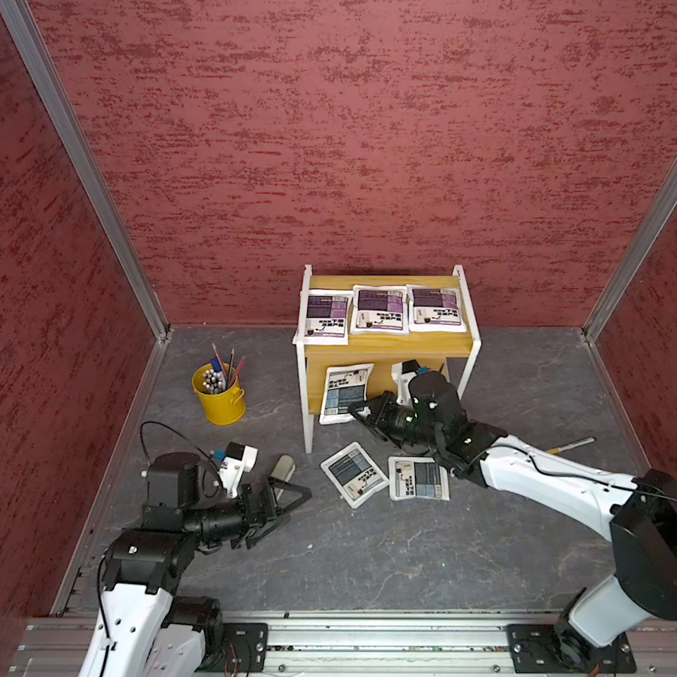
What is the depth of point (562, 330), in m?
1.24
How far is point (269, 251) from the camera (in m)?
1.08
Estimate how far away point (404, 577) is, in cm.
83.2
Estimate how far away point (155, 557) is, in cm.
51.3
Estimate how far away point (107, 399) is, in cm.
101.9
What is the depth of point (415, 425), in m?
0.72
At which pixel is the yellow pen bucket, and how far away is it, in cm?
(228, 407), 99.7 cm
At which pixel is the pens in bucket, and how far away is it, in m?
(214, 379), 0.903 m
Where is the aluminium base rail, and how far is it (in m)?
(300, 649), 0.766 m
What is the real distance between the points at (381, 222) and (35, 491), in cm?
85.3
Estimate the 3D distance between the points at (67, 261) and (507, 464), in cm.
87.5
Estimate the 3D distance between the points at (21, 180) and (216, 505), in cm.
63.6
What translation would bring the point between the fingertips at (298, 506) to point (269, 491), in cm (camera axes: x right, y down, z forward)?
-3.0, -4.4, -7.7
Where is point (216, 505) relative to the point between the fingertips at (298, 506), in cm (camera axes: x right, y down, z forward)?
-10.4, -2.3, -7.5
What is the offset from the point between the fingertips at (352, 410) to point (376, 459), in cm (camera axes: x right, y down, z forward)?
5.1, 12.0, 15.3
